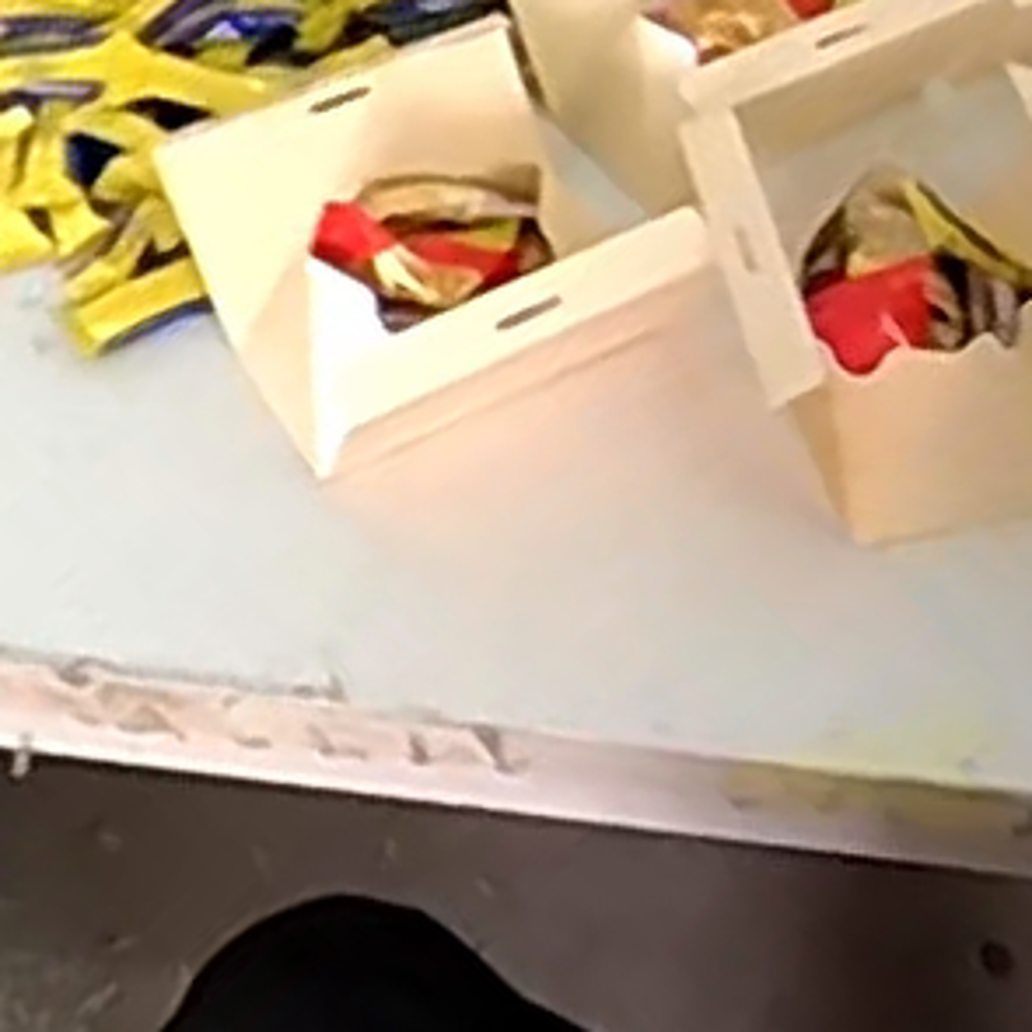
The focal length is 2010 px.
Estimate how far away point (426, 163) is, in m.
0.626
